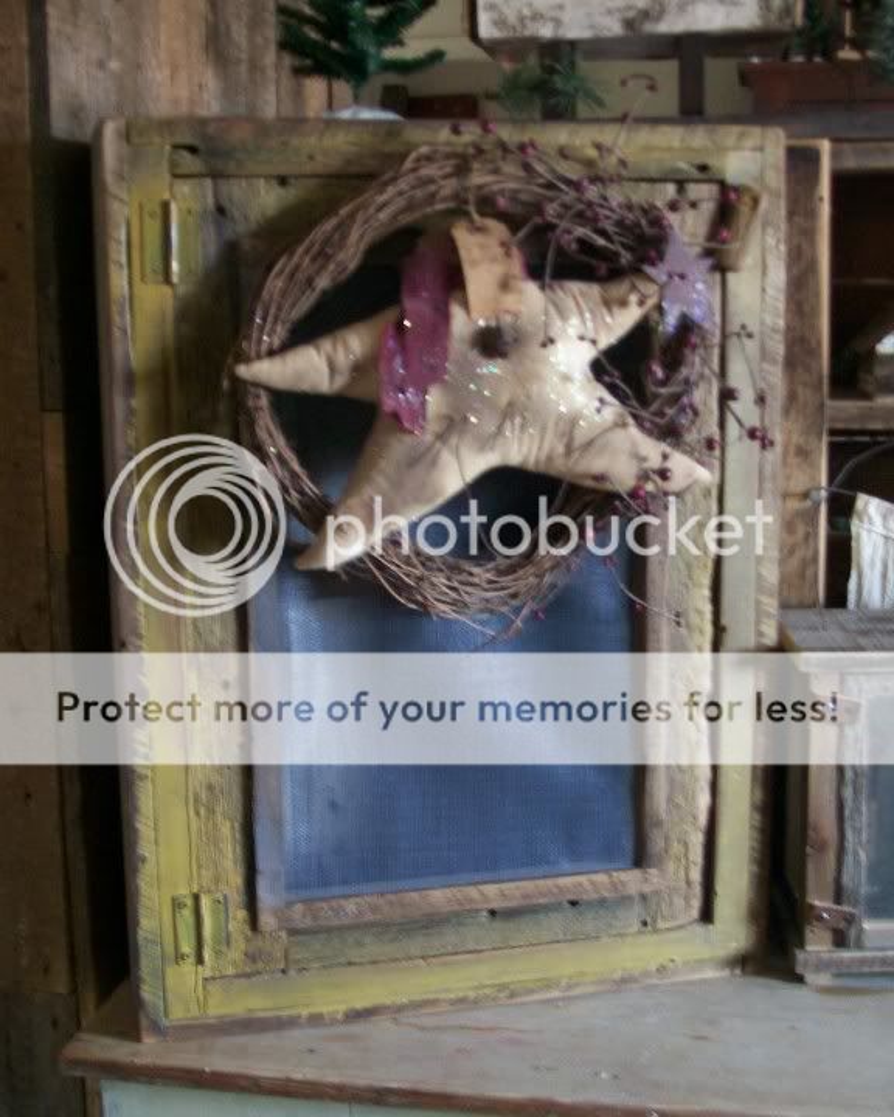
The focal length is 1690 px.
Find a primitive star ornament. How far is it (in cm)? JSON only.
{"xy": [488, 410], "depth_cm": 114.0}
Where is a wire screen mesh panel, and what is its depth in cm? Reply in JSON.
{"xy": [436, 801], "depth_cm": 125.5}
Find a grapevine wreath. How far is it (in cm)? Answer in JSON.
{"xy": [500, 343], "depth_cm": 113.2}
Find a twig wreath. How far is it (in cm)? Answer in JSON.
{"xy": [557, 239], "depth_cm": 114.8}
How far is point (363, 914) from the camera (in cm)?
123.6
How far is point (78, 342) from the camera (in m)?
1.283
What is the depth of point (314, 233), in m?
1.133
